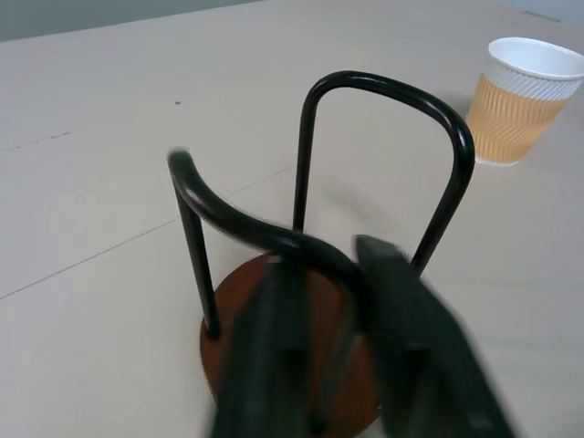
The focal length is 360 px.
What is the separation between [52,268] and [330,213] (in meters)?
0.18

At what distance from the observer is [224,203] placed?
77mm

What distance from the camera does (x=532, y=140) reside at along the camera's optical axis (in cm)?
29.3

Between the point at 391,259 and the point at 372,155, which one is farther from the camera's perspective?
the point at 372,155

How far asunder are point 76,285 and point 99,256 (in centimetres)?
2.2

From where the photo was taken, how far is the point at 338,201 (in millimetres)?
270

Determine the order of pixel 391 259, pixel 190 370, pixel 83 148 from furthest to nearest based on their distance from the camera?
1. pixel 83 148
2. pixel 190 370
3. pixel 391 259

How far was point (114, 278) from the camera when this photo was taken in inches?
8.59

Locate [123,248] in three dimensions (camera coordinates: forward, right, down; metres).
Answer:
(0.234, -0.110, 0.019)

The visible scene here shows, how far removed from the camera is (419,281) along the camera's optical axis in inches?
2.88

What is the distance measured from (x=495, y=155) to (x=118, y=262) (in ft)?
1.00

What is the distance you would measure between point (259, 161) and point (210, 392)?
0.18 metres

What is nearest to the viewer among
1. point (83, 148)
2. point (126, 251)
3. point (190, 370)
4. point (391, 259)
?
point (391, 259)

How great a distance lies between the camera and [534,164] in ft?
1.03

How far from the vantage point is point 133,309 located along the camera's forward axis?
0.20 metres

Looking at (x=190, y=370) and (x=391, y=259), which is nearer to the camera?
(x=391, y=259)

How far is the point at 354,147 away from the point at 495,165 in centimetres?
12.3

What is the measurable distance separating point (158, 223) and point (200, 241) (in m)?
0.14

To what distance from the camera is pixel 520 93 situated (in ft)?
0.86

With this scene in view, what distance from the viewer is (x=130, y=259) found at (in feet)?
0.75

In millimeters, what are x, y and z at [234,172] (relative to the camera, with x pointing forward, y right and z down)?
(287, -47, -38)

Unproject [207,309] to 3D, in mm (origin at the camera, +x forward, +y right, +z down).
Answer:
(160, -38, 40)

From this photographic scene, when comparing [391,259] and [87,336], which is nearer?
[391,259]
